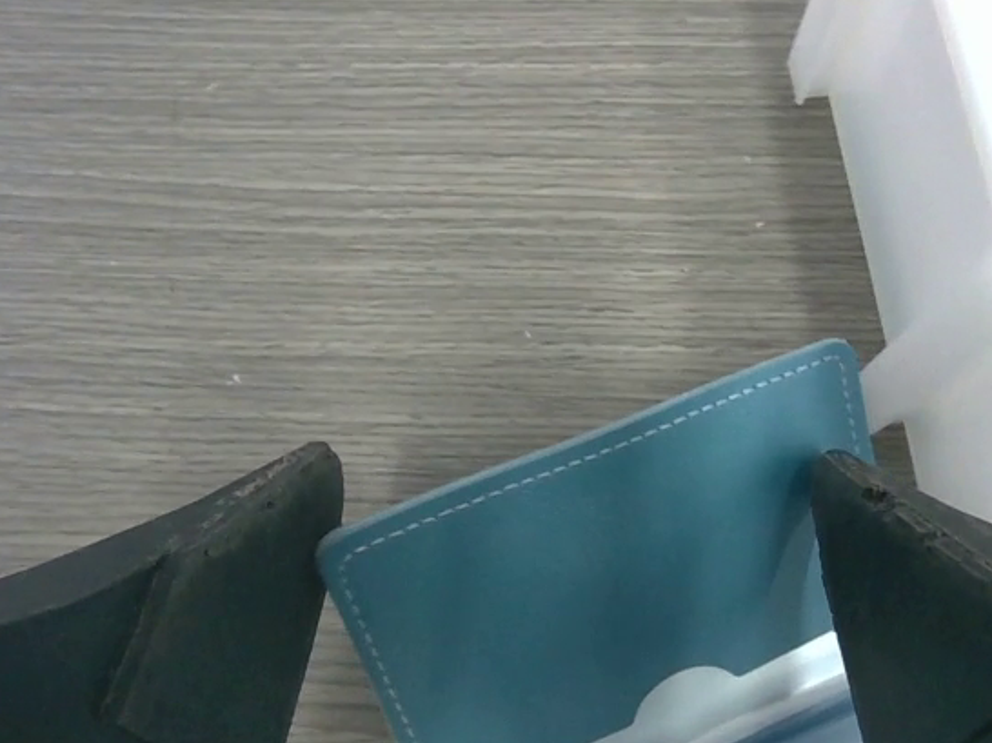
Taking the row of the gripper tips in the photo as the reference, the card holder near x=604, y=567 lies below it.
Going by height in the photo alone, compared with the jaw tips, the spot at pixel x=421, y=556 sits lower.
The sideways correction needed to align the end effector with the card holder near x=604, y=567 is 5 mm right.
